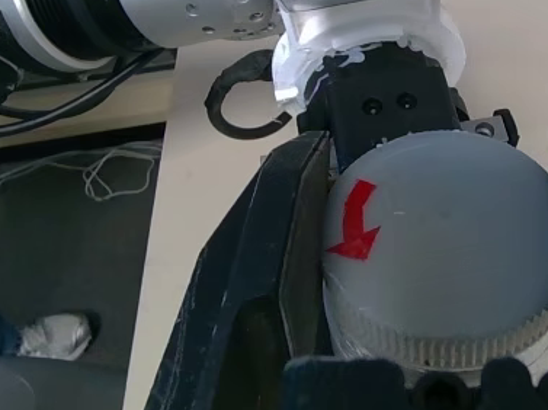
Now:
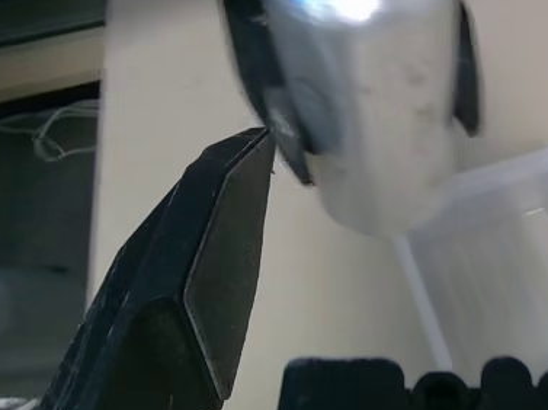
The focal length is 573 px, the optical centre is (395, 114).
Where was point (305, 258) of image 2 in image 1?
out of view
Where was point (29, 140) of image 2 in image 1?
[81, 177]
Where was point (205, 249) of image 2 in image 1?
on the gripper
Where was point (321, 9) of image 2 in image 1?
hidden
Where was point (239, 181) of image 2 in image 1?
on the gripper
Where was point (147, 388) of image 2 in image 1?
on the gripper
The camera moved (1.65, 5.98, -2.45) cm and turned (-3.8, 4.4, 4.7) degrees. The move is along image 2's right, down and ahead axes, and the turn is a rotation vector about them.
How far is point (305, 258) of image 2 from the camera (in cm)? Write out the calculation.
Same point in image 1: out of view, so can't triangulate
Depth by eye ≈ 28.7 cm
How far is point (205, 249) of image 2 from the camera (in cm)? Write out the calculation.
Same point in image 1: it moves with the camera, so can't triangulate
Depth by eye ≈ 8.5 cm
